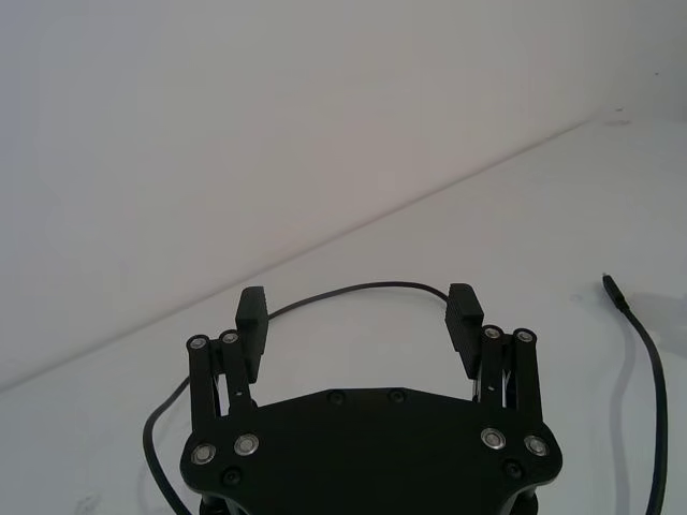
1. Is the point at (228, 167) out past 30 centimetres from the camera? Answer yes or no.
Yes
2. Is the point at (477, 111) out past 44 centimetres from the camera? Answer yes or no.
Yes
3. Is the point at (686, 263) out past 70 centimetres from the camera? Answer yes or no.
No
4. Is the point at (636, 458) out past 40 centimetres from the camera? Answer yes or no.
No
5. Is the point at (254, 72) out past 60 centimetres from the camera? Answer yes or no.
No
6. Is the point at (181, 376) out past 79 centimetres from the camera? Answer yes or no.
No
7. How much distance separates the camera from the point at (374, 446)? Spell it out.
Ten centimetres
